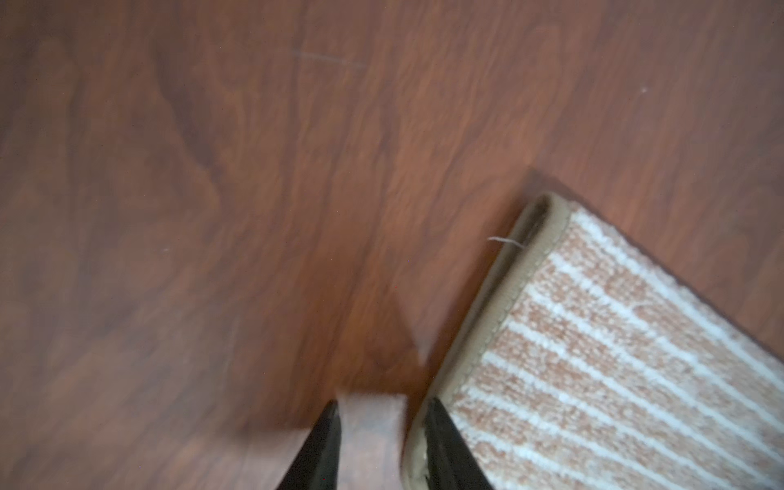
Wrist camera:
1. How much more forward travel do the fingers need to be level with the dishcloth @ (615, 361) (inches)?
Approximately 0.7 inches
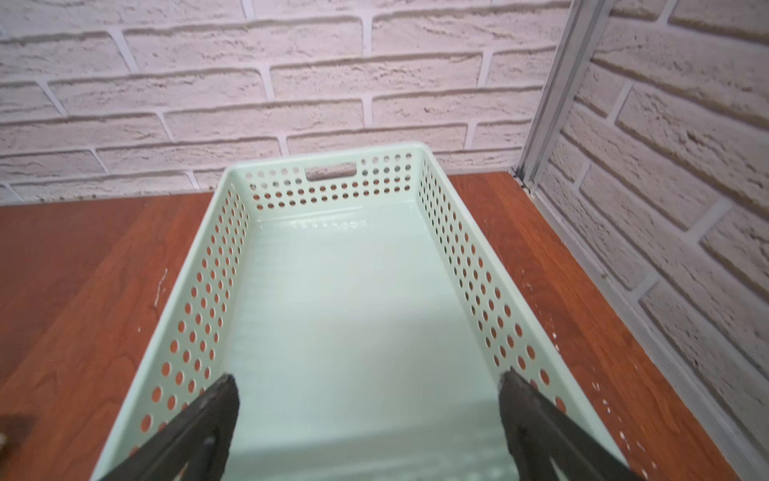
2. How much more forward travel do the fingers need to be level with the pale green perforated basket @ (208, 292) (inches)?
Approximately 5.5 inches
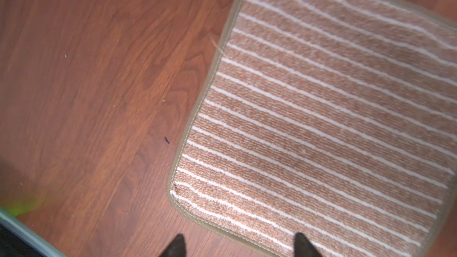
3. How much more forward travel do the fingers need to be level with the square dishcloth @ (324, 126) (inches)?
Approximately 3.6 inches
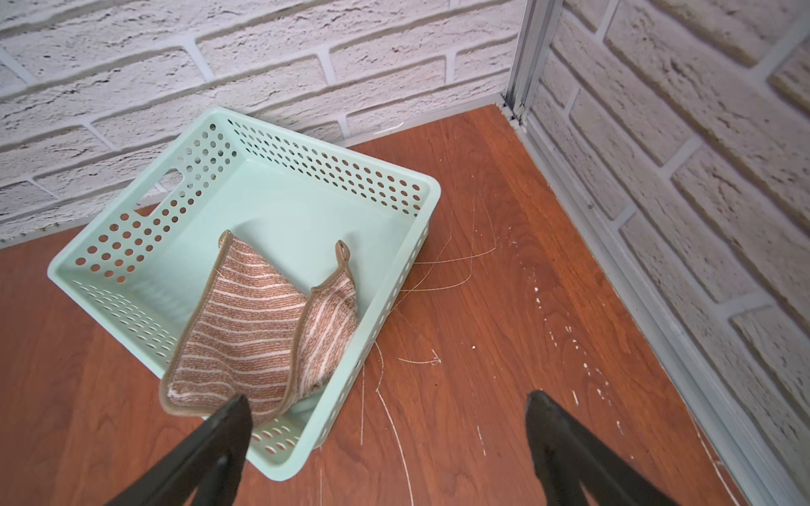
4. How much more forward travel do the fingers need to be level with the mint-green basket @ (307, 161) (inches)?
Approximately 12.2 inches
